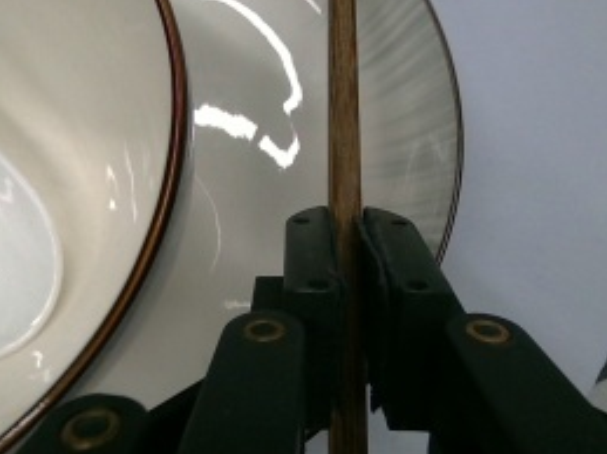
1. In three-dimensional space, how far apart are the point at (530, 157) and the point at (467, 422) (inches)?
4.6in
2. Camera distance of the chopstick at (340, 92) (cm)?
10.7cm
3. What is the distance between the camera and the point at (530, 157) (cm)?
15.9cm
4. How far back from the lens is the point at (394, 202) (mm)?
133mm
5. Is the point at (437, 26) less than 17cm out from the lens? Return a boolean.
True
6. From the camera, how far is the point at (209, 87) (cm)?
14.0cm
